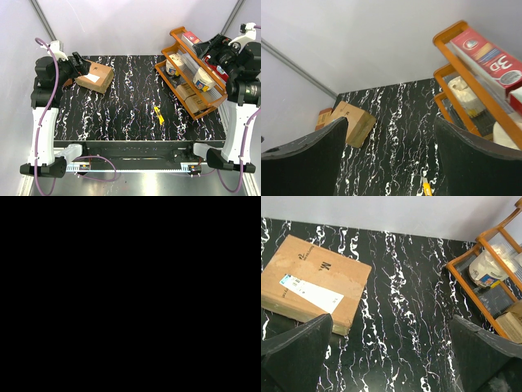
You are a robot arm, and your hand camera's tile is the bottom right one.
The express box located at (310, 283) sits 454 mm from the camera.
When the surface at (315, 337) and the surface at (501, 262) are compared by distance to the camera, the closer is the surface at (315, 337).
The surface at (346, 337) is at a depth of 530 mm.
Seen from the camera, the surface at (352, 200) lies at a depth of 597 mm.
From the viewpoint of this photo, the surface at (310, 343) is 113 mm away.
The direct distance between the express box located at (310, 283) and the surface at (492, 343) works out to 430 mm.
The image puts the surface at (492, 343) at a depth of 92 mm.
